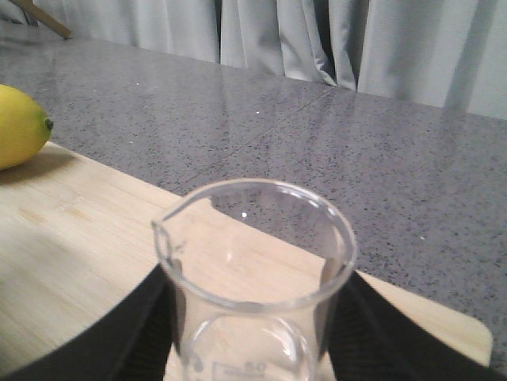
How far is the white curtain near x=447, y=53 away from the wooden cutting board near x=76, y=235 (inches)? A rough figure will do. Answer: 17
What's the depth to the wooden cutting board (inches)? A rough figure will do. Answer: 9
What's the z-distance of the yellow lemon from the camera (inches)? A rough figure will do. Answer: 10
